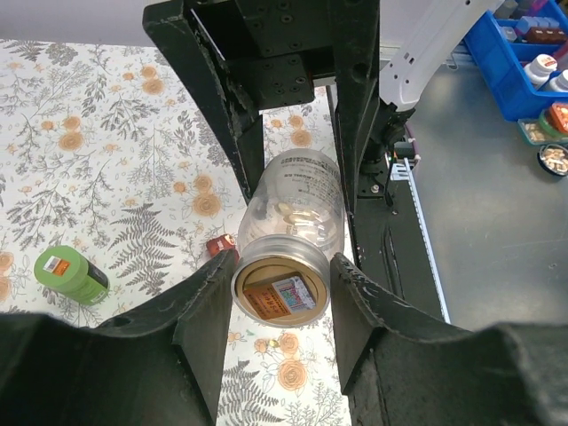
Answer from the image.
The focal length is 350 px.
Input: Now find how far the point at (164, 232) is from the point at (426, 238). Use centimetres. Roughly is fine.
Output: 43 centimeters
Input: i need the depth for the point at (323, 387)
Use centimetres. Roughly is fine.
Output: 47 centimeters
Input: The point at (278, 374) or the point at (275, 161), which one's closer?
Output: The point at (275, 161)
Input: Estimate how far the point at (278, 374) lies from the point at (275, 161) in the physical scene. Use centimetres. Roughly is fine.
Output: 37 centimeters
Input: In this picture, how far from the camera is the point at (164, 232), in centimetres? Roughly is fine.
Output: 54 centimeters
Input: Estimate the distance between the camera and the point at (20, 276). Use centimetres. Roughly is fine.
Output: 49 centimeters
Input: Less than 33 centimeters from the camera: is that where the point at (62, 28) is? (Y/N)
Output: N
